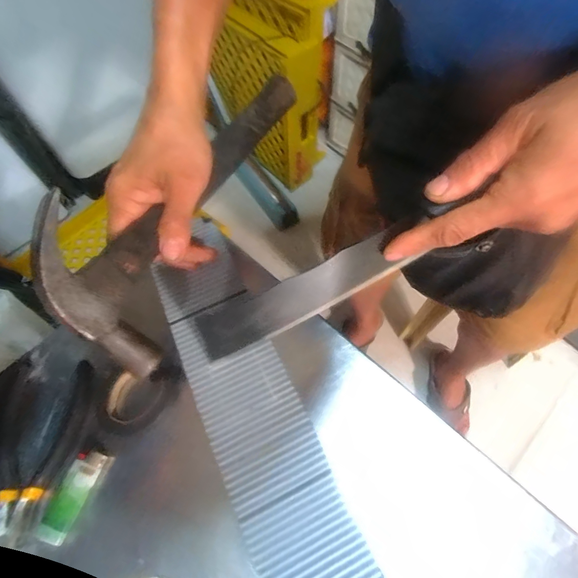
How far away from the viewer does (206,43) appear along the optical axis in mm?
283

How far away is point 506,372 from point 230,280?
38.13 inches

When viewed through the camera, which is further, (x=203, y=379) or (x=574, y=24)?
(x=203, y=379)

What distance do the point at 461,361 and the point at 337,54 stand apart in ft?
3.11

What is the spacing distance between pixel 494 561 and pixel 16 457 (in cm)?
34.9

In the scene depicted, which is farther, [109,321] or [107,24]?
[107,24]

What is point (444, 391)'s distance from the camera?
0.93 m

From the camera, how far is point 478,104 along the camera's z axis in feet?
0.99

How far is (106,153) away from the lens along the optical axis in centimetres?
125.3

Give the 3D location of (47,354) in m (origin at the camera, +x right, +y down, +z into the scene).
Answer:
(-0.210, 0.057, 0.317)

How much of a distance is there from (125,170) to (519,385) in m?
1.09

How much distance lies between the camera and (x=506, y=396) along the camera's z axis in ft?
3.22

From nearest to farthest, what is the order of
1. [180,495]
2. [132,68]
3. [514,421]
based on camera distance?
1. [180,495]
2. [514,421]
3. [132,68]

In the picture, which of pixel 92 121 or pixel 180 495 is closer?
pixel 180 495

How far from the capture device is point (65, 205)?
1302mm

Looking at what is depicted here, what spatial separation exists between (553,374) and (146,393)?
3.479 feet

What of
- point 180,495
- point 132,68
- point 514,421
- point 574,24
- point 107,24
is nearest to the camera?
point 574,24

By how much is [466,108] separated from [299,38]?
2.888 feet

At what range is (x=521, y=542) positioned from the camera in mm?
242

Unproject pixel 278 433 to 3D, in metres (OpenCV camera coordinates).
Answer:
(-0.008, 0.106, 0.267)

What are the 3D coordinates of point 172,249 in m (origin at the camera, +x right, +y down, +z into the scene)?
(-0.087, -0.029, 0.273)

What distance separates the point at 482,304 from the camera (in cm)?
41.6

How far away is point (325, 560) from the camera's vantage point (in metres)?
0.23
